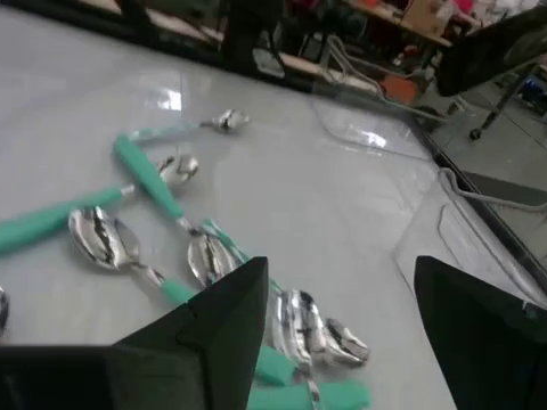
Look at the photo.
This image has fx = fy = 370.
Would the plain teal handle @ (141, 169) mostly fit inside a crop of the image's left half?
yes
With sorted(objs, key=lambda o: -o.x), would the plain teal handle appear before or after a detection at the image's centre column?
after
